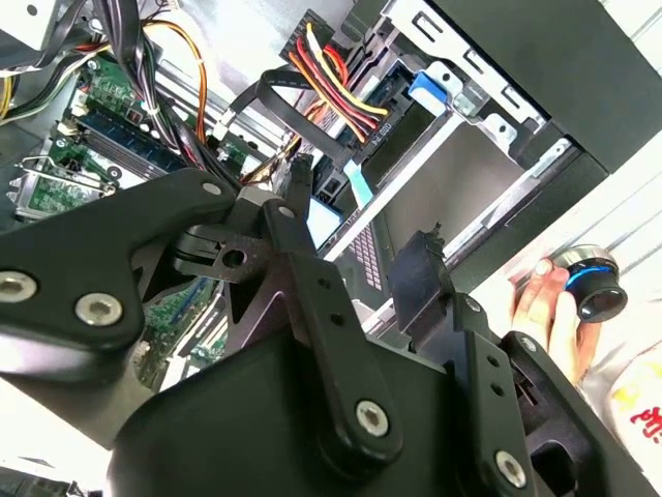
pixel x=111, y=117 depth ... 310 mm
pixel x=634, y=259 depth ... 419 mm
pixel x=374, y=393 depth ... 67 mm
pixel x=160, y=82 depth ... 313 mm
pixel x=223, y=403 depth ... 61 mm
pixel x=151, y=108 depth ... 244 mm
